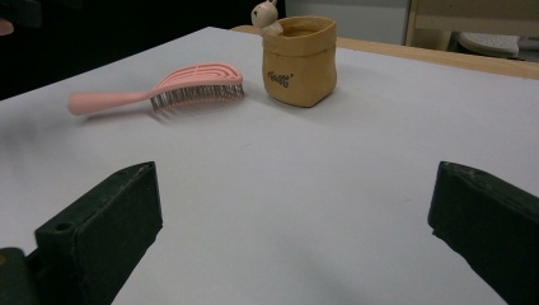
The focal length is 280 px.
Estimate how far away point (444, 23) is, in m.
1.219
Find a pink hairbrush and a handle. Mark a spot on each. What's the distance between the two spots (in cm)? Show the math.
Pink hairbrush: pixel (206, 81), depth: about 32.7 cm
Handle: pixel (87, 103), depth: about 34.2 cm
Offset in the image plane: about 15.5 cm
Depth offset = 34.2 - 32.7 = 1.5 cm
Distance = sqrt(offset in the image plane^2 + depth offset^2) = sqrt(15.5^2 + 1.5^2) = 15.6 cm
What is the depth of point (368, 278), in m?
0.152
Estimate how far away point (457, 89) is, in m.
0.290
